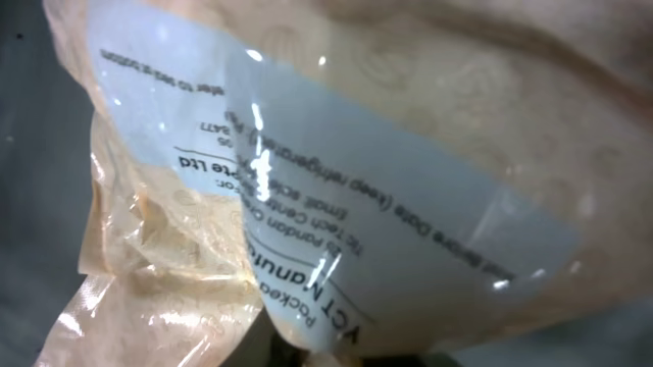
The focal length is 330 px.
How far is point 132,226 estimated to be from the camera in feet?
0.416

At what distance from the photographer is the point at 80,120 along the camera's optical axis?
0.133 m

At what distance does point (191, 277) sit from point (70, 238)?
8.0 cm

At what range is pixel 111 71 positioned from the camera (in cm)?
10.9

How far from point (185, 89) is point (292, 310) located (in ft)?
0.257

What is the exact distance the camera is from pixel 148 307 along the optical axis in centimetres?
12.7

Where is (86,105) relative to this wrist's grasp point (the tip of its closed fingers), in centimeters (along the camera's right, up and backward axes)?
(-9.5, 6.5, -3.5)

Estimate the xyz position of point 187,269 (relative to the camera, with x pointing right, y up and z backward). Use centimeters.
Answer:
(-5.3, -3.2, -12.4)

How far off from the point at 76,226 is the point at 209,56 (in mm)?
114

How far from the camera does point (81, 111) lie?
0.432 feet

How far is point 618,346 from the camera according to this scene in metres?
0.129

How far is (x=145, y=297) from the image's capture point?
0.420 ft

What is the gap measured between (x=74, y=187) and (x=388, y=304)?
0.496 ft

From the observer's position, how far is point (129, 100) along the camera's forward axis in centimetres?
11.0

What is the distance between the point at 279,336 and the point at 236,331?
0.188 ft

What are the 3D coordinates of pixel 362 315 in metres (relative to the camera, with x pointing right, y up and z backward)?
(0.007, -0.026, -0.067)

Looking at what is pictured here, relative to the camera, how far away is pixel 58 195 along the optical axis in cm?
15.2

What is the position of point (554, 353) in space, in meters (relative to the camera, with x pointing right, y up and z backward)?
(0.093, -0.070, -0.135)
